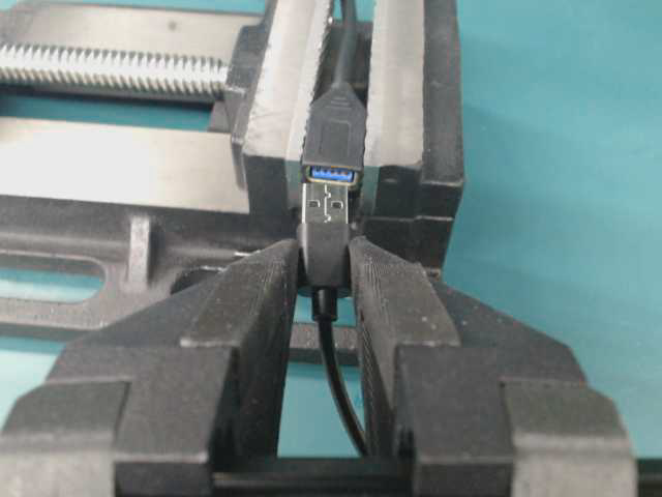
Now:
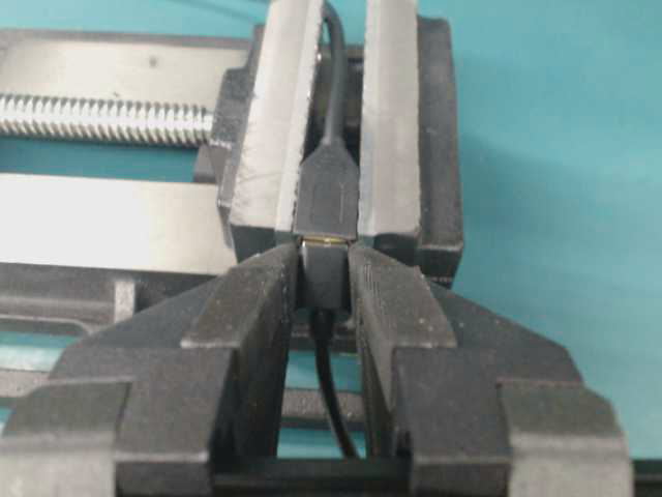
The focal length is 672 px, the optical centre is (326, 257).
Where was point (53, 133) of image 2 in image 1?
[77, 81]
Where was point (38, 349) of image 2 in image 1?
[55, 286]
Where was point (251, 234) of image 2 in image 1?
[262, 164]
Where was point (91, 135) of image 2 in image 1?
[113, 84]
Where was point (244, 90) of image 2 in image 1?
[259, 44]
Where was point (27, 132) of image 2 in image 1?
[52, 80]
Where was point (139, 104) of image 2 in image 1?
[158, 55]
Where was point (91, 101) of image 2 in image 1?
[113, 53]
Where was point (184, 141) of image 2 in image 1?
[201, 91]
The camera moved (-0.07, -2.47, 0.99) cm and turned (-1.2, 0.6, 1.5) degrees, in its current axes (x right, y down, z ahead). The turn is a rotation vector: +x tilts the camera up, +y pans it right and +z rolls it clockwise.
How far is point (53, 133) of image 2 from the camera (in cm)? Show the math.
Same point in image 1: (77, 81)
Lens distortion: small
With the camera's turn undone = (77, 81) rotated by (1.2, -0.6, -1.5) degrees = (63, 72)
Disparity in y = 72 − 133 = -61 px
Pixels from centre = 72 − 257 = -185 px
Depth = (focal length × move down − pixels from centre × move ahead) / disparity = (672 × (-2.47) − (-185) × 0.99) / (-61) = (-1659.84 − (-183.15)) / (-61) = -1476.69 / (-61) = 24.2 cm
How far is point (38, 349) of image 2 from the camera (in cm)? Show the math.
Same point in image 1: (55, 286)
Lens distortion: small
With the camera's turn undone = (55, 286) rotated by (1.2, -0.6, -1.5) degrees = (48, 279)
Disparity in y = 279 − 349 = -70 px
Pixels from centre = 279 − 257 = 22 px
Depth = (focal length × move down − pixels from centre × move ahead) / disparity = (672 × (-2.47) − 22 × 0.99) / (-70) = (-1659.84 − 21.78) / (-70) = -1681.62 / (-70) = 24.0 cm
